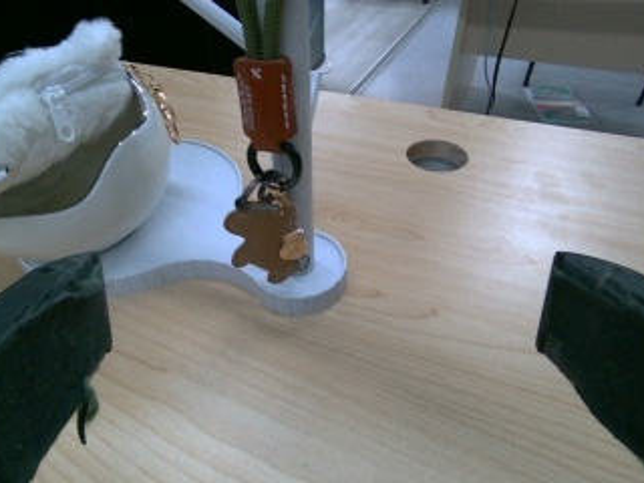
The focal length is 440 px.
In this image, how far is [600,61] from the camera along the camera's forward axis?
4.168 ft

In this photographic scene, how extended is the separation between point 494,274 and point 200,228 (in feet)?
0.618

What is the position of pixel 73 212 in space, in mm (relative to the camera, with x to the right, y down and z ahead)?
(-128, -15, 215)

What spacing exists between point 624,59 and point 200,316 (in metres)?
1.445

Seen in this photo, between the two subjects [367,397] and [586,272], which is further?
[367,397]

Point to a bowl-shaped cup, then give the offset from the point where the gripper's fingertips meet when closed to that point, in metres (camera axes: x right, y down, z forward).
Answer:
(111, 192), offset (-0.112, -0.033, 0.111)

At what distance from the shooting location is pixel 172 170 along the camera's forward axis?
0.340 m

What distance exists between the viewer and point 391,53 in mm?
2265

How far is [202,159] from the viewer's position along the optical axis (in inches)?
13.78

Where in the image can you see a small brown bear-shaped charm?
(264, 240)

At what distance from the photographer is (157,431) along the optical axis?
0.658ft

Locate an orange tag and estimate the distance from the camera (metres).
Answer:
(264, 97), 0.173 metres

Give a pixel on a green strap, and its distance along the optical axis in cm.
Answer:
(266, 41), 16.5 cm

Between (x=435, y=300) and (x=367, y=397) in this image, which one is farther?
(x=435, y=300)

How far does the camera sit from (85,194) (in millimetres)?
216

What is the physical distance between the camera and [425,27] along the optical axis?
8.349 ft

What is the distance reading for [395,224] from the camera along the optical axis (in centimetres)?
30.8

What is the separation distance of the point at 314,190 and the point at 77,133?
179 mm

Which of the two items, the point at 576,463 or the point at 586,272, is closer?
the point at 586,272

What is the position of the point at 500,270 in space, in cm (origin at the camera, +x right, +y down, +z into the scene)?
(10.8, 1.8, 27.7)

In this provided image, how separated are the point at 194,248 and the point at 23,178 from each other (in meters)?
0.107
